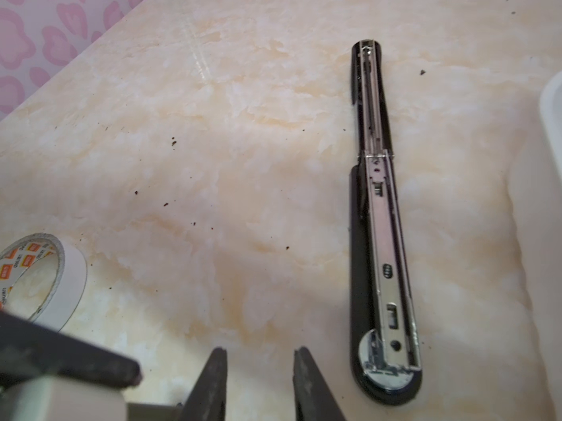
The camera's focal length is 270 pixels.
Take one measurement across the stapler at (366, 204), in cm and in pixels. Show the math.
Real size: about 26.2 cm
Endpoints: (350, 76), (391, 405)
Size in the image = sqrt((391 - 350)^2 + (405 - 76)^2) = 332 px
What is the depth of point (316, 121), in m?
0.267
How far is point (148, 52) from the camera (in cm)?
43.2
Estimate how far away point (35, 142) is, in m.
0.371
